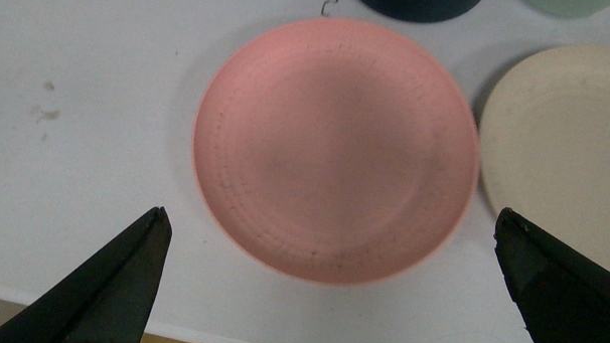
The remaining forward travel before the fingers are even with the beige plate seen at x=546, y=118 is 25.1 cm.
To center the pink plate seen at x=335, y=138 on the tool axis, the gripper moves 3.6 cm right and 12.5 cm down.
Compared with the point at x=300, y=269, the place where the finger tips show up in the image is higher.
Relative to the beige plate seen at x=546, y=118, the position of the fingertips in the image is lower.
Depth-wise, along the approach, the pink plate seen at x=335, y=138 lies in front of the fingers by 23.8 cm.
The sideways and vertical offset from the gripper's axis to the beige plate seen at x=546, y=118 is 23.5 cm right and 11.1 cm down.
